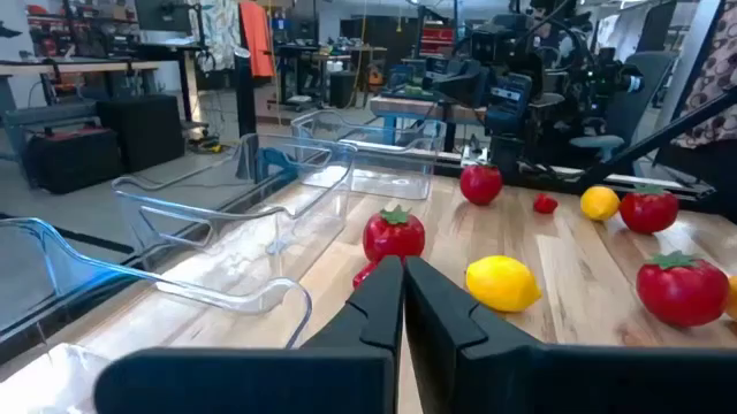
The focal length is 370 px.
- Exceeds 10 cm in width: the lemon at pixel column 500, row 280?
- No
- i need the depth for the red toy fruit at pixel column 682, row 283
- Around 32.8 cm
